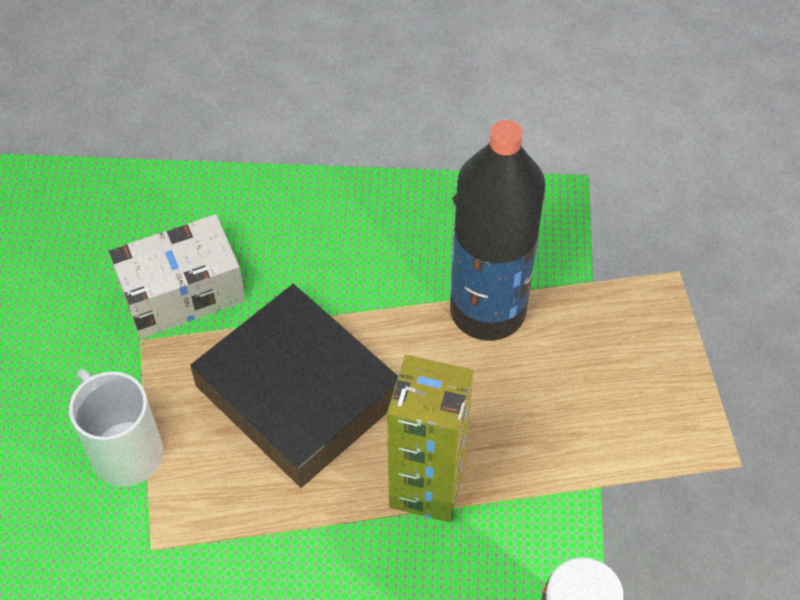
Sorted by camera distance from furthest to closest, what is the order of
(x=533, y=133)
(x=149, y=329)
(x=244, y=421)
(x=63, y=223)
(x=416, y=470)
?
1. (x=533, y=133)
2. (x=63, y=223)
3. (x=149, y=329)
4. (x=244, y=421)
5. (x=416, y=470)

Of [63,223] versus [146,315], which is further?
[63,223]

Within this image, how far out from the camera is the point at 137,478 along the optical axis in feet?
4.50

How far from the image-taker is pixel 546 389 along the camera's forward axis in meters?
1.44

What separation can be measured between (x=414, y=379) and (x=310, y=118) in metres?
1.49

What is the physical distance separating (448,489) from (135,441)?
0.32 m

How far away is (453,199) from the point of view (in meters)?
1.58

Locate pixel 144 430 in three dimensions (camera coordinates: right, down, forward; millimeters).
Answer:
(-257, 131, 1319)

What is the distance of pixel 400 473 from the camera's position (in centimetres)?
128.8

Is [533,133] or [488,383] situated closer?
[488,383]

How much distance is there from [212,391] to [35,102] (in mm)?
1442

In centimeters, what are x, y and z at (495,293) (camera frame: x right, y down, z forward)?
(10.1, -0.7, 139.3)

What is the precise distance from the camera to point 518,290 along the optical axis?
4.605 feet

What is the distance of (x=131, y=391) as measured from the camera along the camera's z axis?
1.35m

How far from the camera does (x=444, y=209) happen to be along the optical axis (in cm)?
157.8

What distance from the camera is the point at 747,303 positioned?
238.6cm

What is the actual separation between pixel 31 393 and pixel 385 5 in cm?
157.8
